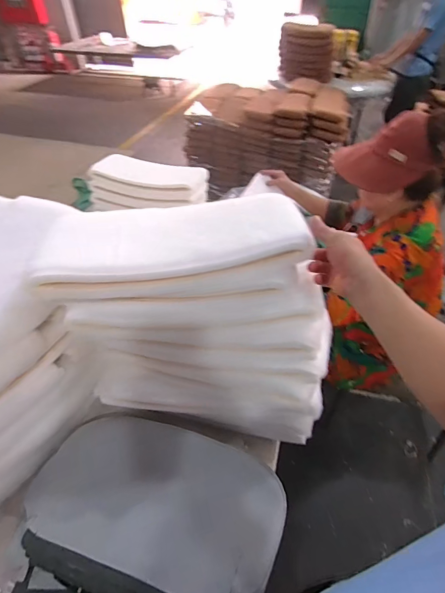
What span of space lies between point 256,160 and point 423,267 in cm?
181.8

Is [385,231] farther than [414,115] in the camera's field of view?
Yes

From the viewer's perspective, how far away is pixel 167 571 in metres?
0.562

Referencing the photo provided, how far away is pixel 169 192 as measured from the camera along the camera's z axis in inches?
53.73

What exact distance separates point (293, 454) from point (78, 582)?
3.205 ft

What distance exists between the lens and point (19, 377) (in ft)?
2.172

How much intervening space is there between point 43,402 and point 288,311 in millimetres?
559

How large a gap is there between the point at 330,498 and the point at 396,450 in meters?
0.366

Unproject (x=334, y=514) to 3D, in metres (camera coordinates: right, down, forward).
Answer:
(0.441, 0.854, 1.267)

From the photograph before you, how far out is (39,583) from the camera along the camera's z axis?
61.2 cm

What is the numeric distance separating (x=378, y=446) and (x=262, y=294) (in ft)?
4.075

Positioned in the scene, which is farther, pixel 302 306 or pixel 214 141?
pixel 214 141

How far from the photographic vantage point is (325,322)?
2.060 ft

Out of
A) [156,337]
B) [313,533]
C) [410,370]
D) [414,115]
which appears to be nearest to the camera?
[410,370]

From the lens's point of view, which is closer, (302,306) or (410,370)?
(410,370)

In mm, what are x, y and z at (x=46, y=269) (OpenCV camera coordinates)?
(-260, -40, 523)

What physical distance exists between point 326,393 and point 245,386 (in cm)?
102.7

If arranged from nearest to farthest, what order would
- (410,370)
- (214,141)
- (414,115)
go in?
(410,370) < (414,115) < (214,141)

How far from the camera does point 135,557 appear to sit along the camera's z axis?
576mm

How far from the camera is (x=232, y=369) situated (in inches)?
24.67

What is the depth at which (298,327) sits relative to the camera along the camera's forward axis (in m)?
0.572

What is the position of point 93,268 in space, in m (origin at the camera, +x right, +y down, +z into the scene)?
(-0.196, -0.042, 0.532)

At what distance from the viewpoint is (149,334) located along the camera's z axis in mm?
634
